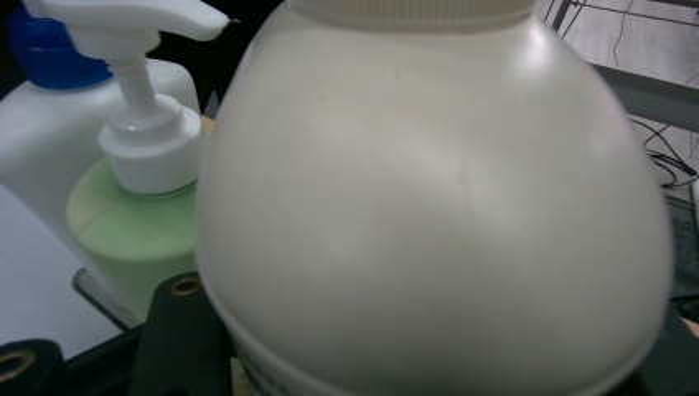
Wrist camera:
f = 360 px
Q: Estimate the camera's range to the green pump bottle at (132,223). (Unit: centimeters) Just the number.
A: 12.8
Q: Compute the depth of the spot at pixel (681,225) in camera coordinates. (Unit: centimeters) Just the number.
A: 119.1
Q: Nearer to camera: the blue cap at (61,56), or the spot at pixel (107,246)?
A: spot at pixel (107,246)
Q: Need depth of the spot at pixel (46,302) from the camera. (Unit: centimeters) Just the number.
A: 30.4
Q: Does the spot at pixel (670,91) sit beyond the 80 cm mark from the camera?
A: yes
